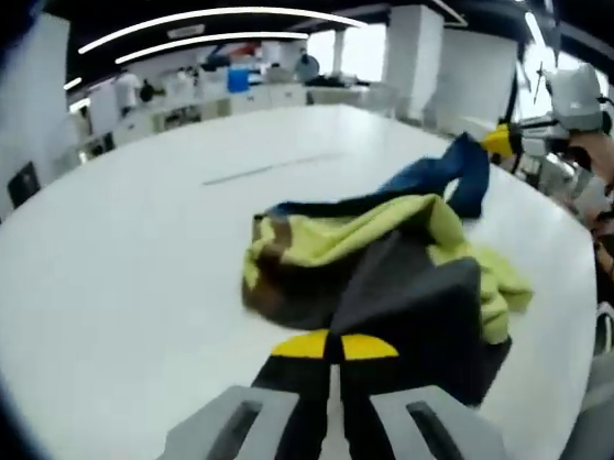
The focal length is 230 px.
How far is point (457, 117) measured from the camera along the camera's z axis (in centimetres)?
349.5

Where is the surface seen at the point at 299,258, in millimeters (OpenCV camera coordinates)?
(-6, 23, 192)

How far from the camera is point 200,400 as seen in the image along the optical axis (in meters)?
0.119

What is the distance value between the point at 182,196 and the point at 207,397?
29.9 cm

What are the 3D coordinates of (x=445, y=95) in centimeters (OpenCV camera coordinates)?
(266.3, -272.9, 349.6)

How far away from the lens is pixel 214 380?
0.435 feet

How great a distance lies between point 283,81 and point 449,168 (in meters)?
4.368

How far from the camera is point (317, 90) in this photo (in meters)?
2.248

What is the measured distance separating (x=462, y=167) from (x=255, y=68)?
6.281m

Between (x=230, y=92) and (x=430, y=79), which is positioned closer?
(x=230, y=92)

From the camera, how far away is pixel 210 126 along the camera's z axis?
722mm

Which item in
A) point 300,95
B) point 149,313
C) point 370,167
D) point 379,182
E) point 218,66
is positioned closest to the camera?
point 149,313

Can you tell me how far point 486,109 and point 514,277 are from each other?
4.681 meters

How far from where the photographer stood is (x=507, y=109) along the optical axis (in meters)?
0.544

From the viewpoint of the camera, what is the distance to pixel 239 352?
0.152 meters

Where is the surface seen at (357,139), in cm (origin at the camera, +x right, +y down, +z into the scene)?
(12.5, -23.4, 56.1)

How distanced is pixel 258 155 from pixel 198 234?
251mm

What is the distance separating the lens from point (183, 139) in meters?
0.609

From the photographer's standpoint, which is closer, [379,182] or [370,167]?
[379,182]

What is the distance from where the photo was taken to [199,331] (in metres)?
0.163

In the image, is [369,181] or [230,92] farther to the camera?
[230,92]

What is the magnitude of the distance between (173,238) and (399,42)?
477.3 centimetres

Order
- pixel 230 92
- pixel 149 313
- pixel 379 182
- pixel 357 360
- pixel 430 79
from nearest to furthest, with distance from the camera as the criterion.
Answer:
pixel 357 360 → pixel 149 313 → pixel 379 182 → pixel 230 92 → pixel 430 79
